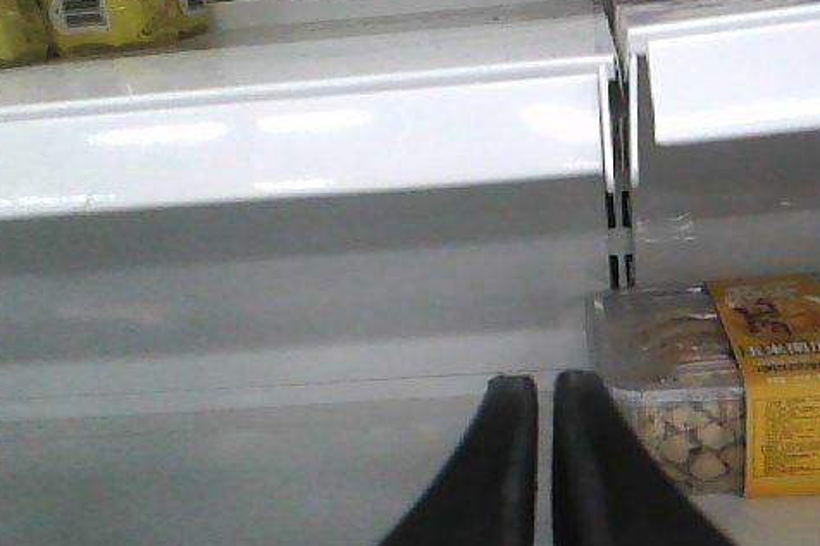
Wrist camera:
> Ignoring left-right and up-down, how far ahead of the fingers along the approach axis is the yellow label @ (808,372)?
Roughly 309 millimeters
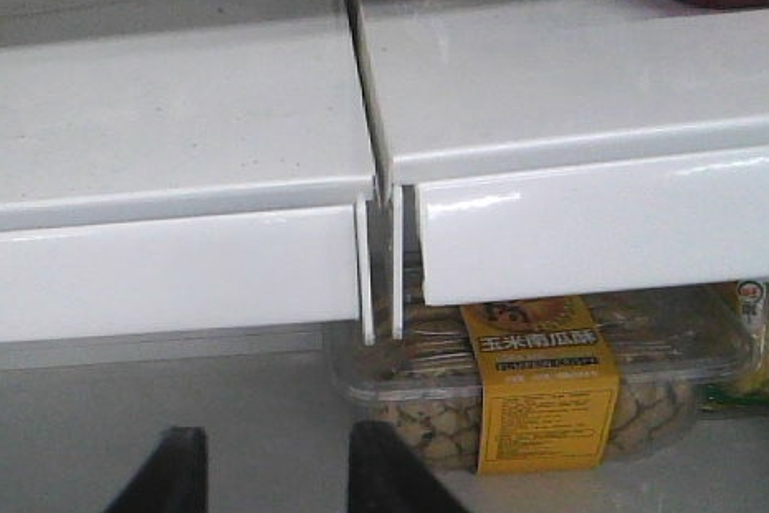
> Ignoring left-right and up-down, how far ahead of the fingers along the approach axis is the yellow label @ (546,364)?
Roughly 303 millimeters
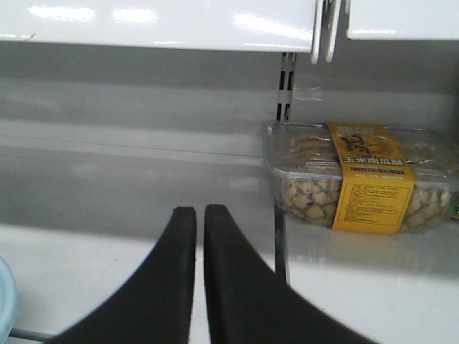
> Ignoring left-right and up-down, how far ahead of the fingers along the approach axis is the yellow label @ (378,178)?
Roughly 285 millimeters
